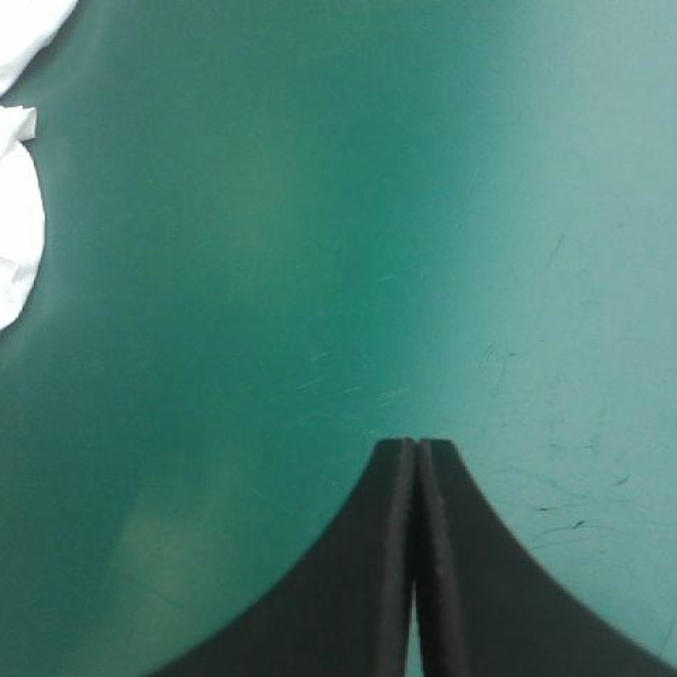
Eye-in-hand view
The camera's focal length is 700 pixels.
how far is the bare teal-green cover seen at (x=593, y=212) off the gripper centerline, left or right, in centimetres? Just the number. Use signs: + is right.
Answer: 11.5
From the tips of the fingers, how far forward along the approach axis is the bare teal-green cover seen at (x=593, y=212), in centimetres? Just the number.
Answer: 33.0
